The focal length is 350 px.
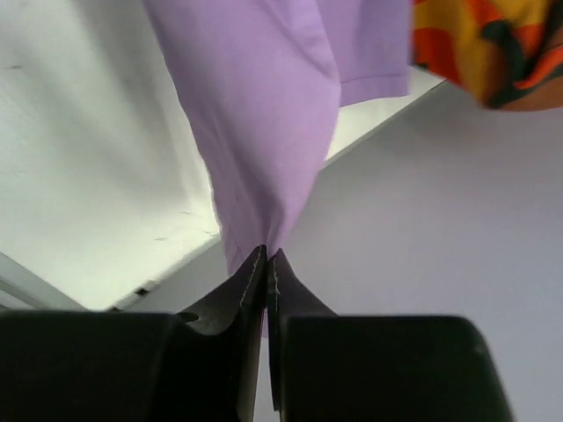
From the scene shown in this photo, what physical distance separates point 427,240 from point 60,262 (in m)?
0.30

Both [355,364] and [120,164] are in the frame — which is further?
[120,164]

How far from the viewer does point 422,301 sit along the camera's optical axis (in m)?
0.28

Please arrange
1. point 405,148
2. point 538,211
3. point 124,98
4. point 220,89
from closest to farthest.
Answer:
point 220,89 < point 124,98 < point 538,211 < point 405,148

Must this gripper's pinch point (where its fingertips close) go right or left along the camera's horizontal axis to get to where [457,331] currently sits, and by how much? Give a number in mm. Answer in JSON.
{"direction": "right", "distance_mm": 24}

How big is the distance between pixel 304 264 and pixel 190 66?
0.701 feet

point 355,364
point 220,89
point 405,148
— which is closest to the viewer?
point 355,364

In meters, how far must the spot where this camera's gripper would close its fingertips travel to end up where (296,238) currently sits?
0.20

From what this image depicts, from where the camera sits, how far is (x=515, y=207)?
0.30 metres

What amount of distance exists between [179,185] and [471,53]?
0.758 feet

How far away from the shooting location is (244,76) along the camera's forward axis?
0.15 metres

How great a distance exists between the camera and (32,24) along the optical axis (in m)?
0.17

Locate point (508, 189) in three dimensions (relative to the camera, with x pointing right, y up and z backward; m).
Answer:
(0.210, 0.025, -0.316)

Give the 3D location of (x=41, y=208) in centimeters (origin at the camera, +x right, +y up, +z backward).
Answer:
(-15.5, 0.5, -22.1)

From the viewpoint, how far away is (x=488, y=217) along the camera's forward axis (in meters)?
0.30

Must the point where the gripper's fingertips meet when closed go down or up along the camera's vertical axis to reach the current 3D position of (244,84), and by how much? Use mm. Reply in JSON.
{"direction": "up", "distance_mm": 73}

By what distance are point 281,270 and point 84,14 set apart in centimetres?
17.6

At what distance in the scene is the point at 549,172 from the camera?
1.035ft

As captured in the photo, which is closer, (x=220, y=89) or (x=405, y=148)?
(x=220, y=89)

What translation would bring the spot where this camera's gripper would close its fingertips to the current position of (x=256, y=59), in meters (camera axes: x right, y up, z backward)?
(-0.005, 0.085, -0.001)

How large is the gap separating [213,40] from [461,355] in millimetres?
154

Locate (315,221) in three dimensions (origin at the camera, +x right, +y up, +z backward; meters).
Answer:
(0.034, -0.006, -0.351)

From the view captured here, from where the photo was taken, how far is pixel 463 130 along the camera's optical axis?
0.38m

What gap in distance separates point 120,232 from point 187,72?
0.494 ft

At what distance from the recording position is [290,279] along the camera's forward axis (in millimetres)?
105

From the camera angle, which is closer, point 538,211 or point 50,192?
point 50,192

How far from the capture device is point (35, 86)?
18.5 cm
